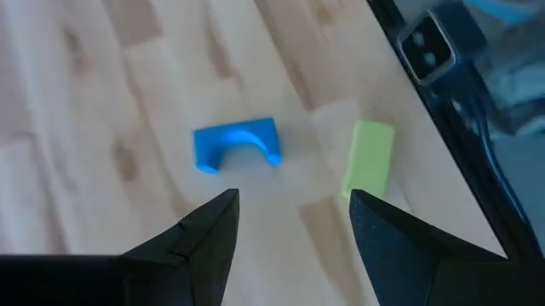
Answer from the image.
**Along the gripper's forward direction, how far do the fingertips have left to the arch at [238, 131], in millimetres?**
97 millimetres.

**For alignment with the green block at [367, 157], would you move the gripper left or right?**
Right.

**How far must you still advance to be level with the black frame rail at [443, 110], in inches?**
5.0 inches.

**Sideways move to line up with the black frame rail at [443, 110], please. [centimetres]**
12.8 centimetres to the right.

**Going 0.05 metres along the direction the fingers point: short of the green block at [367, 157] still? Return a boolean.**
True

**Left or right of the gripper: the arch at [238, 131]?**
Left.

